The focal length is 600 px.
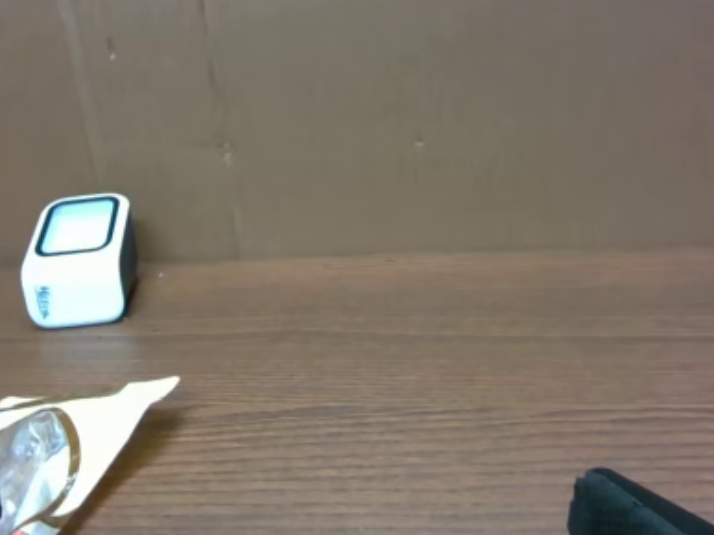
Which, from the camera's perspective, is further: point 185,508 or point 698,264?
point 698,264

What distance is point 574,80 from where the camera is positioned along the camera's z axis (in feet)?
1.80

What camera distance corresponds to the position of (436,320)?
1.649ft

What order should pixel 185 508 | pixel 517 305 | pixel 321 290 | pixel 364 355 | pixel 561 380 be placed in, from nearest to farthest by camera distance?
pixel 185 508 < pixel 561 380 < pixel 364 355 < pixel 517 305 < pixel 321 290

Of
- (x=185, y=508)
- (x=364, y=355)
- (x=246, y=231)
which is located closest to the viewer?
(x=185, y=508)

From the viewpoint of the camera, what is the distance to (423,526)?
312 mm

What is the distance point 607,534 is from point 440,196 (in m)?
0.53

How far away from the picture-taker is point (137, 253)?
1.962ft

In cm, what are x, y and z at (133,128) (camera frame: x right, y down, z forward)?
(-22.8, -14.2, 59.0)

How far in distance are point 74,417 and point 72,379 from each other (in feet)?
0.41

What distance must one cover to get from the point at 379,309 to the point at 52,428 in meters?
0.28

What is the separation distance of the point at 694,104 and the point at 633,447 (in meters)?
0.34

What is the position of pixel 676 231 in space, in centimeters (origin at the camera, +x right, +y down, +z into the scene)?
(29.8, -3.4, 60.1)

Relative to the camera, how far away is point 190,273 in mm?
613

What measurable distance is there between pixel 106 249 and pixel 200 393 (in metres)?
0.18

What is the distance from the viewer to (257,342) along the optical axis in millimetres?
484

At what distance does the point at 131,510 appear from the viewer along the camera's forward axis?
0.33m

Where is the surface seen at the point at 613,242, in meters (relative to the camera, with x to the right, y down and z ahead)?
(0.245, -0.024, 0.609)

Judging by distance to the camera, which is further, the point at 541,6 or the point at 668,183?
the point at 668,183

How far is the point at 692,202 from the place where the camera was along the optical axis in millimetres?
589

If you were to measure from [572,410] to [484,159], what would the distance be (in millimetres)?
270

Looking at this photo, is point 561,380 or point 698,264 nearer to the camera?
point 561,380

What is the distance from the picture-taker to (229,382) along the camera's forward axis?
0.43 m
